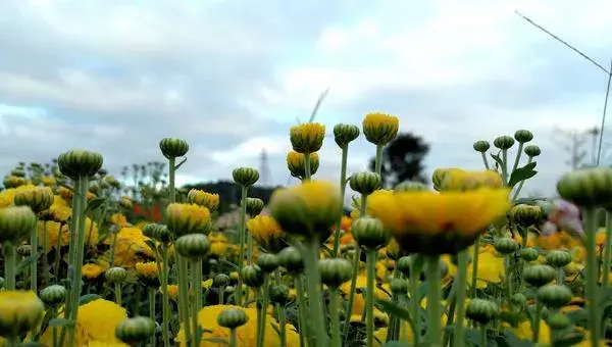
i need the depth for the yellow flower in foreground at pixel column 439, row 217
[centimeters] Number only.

41

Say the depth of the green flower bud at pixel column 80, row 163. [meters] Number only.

0.60

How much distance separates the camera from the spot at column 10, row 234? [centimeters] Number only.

53

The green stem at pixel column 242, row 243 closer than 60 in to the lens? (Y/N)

Y.

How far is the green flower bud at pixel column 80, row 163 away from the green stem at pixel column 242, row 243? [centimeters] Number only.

18

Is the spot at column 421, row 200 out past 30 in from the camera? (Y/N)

N.

